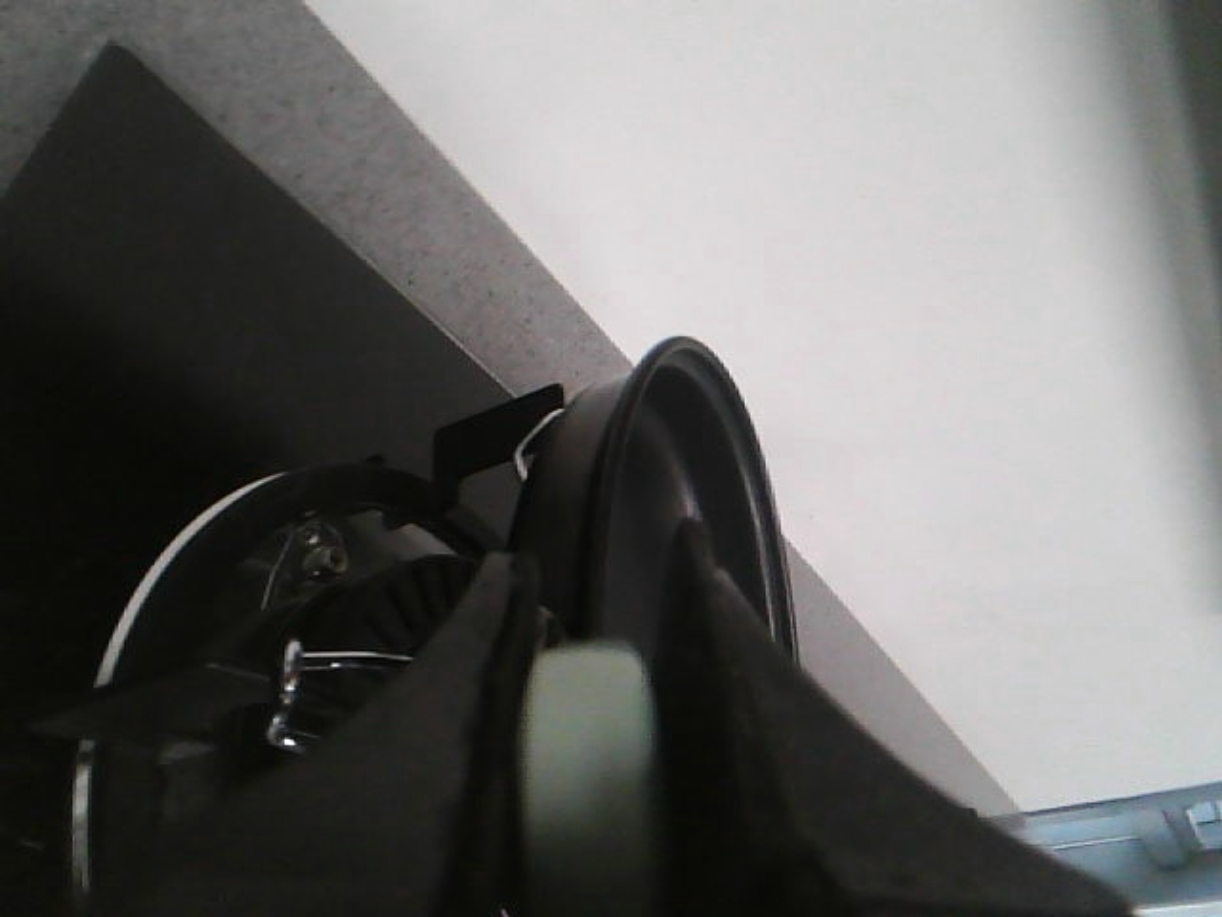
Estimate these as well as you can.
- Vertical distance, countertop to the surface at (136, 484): 0 mm.
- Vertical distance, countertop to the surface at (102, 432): 0 mm.
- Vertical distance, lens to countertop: 195 mm.
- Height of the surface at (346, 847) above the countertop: 149 mm.
